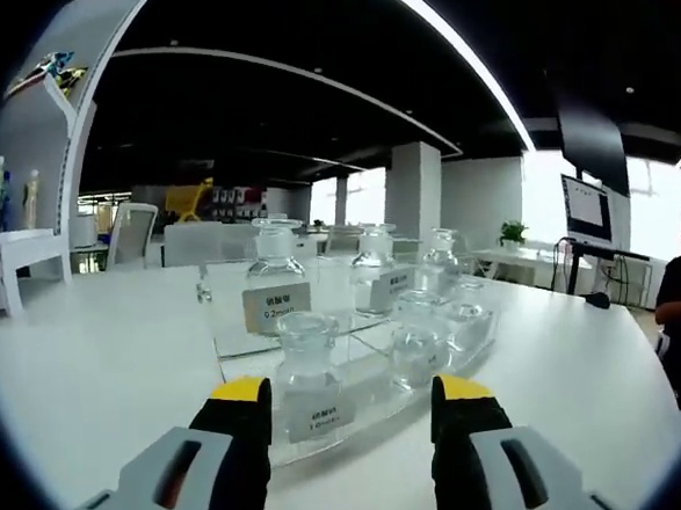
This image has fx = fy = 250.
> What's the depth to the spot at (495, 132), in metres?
3.393
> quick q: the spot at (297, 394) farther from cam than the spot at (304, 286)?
no
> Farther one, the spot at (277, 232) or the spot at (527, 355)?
spot at (527, 355)
